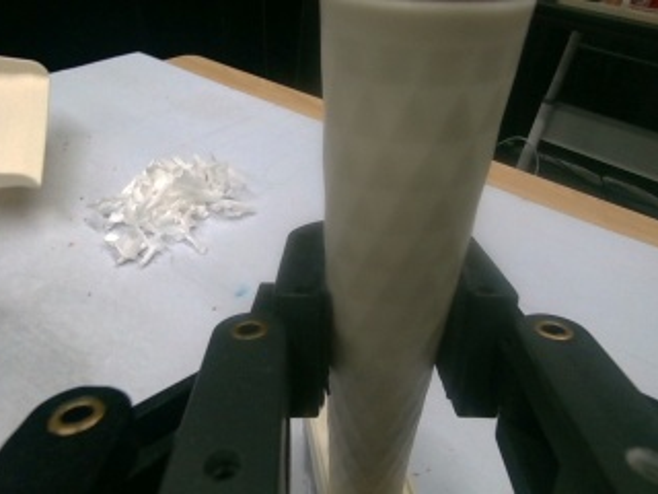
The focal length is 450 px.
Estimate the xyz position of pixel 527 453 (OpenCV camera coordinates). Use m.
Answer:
(0.030, 0.031, 0.067)

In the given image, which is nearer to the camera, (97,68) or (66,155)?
(66,155)

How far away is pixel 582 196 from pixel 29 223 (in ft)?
1.77

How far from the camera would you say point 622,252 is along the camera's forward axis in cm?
39.3

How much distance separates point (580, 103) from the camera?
1473 mm

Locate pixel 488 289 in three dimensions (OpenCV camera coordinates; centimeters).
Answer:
(2.8, 0.7, 7.7)

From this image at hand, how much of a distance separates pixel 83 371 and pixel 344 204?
0.818 feet

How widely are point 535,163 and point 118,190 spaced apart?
5.098 feet

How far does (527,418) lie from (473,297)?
0.067 ft

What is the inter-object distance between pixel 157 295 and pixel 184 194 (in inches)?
4.58

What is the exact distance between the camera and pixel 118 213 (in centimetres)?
37.1

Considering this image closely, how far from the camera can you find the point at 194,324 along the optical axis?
0.29 meters

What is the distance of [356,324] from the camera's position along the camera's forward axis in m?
0.08

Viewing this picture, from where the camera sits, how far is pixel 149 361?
0.870 feet

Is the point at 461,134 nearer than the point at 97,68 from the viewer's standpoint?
Yes

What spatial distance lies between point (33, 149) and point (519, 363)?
1.409 feet

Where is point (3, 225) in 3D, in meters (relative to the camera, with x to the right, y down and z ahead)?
(-0.251, -0.017, 0.348)

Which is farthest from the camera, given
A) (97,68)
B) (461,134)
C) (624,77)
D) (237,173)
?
(624,77)

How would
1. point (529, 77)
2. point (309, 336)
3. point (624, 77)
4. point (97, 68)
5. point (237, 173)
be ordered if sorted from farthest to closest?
point (529, 77) > point (624, 77) > point (97, 68) > point (237, 173) > point (309, 336)

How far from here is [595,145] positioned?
151.7cm

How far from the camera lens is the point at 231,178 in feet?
1.39

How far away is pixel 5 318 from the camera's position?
28.1cm

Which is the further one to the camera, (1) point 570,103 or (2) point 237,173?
(1) point 570,103
